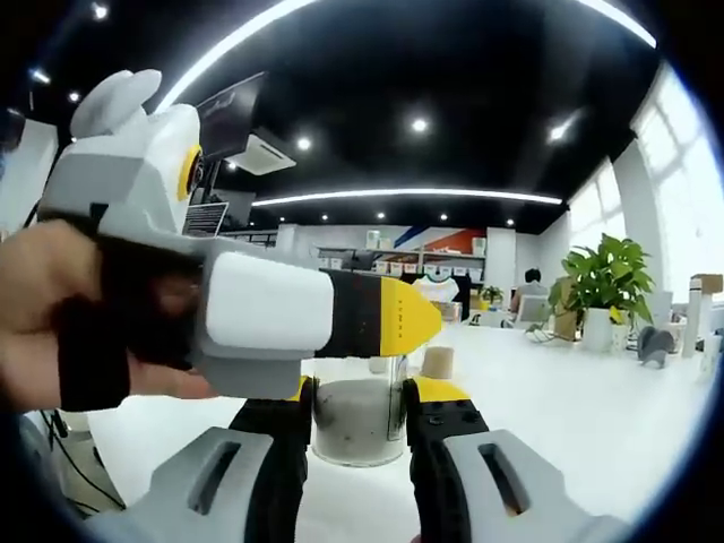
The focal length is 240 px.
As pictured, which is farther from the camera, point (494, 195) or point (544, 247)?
point (544, 247)

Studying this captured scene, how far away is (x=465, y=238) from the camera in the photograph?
4.902 meters

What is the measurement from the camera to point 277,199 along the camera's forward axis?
4866 mm

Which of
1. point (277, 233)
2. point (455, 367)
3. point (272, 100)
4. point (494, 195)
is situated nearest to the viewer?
point (455, 367)

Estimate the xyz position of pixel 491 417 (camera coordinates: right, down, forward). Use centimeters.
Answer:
(14.6, 16.3, 19.8)

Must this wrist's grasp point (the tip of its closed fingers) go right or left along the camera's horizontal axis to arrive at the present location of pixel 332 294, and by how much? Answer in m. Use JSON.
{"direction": "left", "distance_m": 0.018}

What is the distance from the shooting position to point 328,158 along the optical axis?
11.457 feet

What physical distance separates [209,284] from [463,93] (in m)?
2.768

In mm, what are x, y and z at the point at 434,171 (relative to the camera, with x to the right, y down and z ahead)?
(1230, -1640, 3540)

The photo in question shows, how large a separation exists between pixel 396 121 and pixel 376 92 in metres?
0.552

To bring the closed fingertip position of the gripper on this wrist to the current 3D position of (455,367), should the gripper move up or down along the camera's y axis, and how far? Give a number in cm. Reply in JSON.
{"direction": "down", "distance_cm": 12.4}

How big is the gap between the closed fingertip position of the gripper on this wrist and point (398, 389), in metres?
0.037

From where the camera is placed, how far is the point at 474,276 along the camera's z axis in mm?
4583

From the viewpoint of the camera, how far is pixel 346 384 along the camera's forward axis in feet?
0.285

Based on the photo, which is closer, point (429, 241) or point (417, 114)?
point (417, 114)

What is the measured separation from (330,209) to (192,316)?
5.759 m

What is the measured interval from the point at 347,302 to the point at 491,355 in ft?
1.798

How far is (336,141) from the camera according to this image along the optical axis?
302.4cm

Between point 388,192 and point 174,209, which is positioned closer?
point 174,209

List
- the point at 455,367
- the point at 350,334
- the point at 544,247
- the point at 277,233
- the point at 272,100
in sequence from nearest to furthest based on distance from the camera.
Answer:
the point at 350,334 → the point at 455,367 → the point at 272,100 → the point at 544,247 → the point at 277,233

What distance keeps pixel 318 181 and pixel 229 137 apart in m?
3.909

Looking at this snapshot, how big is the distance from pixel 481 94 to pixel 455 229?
3549 mm

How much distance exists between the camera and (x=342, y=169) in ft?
12.474

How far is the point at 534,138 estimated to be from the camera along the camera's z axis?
2.091 m

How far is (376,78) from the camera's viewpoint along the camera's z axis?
1.799 metres

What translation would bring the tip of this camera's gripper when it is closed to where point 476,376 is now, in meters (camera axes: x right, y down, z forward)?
(0.187, 0.123, 0.215)

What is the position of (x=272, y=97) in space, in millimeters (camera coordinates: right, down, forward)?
(-1000, -1977, 2053)
